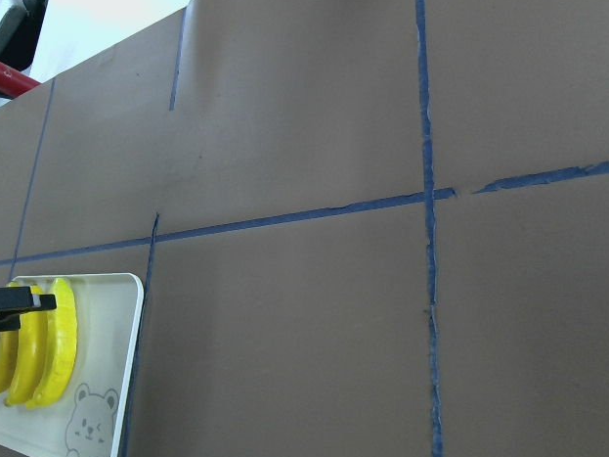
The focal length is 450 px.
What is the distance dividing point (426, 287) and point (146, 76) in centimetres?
60.8

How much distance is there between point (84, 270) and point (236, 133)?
34.3cm

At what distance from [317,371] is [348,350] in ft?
0.133

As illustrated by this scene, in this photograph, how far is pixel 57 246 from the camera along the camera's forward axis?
0.791 m

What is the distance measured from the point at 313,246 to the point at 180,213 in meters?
0.231

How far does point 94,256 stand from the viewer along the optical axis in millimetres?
719

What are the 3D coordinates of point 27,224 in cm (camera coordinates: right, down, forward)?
(-53.0, -0.8, 87.0)

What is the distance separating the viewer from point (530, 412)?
0.343 m

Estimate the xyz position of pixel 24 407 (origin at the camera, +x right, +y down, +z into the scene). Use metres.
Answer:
(-0.441, 0.283, 0.715)

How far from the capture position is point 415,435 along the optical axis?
1.260 feet

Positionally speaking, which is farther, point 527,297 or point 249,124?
point 249,124

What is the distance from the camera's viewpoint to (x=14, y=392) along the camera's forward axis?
69.0 centimetres

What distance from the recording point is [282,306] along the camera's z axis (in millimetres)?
495

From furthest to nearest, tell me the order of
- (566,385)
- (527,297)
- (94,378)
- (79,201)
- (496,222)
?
(79,201) → (94,378) → (496,222) → (527,297) → (566,385)

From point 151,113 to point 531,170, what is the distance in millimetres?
578

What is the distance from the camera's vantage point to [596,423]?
0.319 meters

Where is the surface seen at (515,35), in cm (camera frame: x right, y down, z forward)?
(20.0, -18.2, 42.5)

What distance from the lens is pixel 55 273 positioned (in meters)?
0.773

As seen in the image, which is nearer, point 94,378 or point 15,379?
point 94,378

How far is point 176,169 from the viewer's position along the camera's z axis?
0.660 m

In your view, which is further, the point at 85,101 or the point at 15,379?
the point at 85,101

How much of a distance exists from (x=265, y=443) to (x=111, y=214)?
443 mm

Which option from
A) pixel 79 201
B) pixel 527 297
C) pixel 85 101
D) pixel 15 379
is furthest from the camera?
pixel 85 101
